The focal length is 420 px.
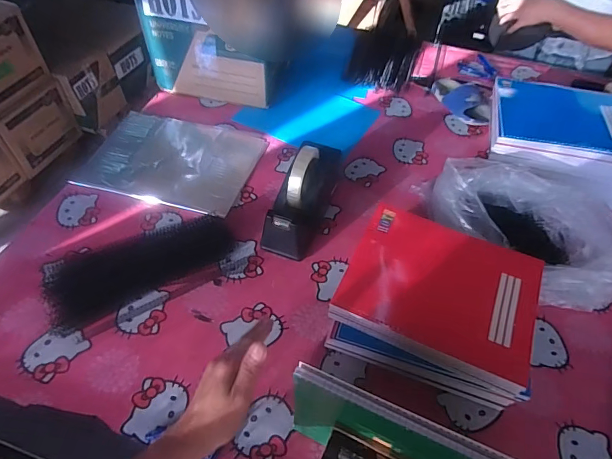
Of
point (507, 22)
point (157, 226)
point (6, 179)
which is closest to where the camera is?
point (157, 226)

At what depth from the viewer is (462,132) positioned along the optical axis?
95.2 centimetres

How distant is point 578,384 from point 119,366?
2.135 feet

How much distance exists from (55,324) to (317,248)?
0.42 meters

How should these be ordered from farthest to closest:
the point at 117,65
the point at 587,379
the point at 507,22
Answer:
the point at 117,65, the point at 507,22, the point at 587,379

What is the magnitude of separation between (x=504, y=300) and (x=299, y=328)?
0.29 m

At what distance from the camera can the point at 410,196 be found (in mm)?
806

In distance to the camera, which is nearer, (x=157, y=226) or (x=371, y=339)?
(x=371, y=339)

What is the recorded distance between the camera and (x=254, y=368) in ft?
1.41

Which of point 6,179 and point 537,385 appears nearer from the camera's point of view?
point 537,385

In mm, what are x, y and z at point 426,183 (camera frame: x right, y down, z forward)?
(241, -92, 831)

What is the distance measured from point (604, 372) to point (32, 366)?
81.4 cm

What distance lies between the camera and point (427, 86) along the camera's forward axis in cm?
105.9

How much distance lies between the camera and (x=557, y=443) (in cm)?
54.1

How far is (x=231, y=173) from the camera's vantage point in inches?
33.32

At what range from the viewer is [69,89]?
1989mm

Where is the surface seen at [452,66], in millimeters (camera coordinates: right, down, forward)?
(408, -453, 1153)

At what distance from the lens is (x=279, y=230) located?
0.66m

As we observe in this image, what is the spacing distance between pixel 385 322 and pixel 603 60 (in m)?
1.10

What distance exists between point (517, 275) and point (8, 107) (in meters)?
2.02

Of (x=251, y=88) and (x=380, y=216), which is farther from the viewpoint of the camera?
(x=251, y=88)

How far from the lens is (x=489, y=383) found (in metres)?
0.51

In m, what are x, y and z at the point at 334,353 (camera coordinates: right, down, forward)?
(0.042, 0.180, 0.603)
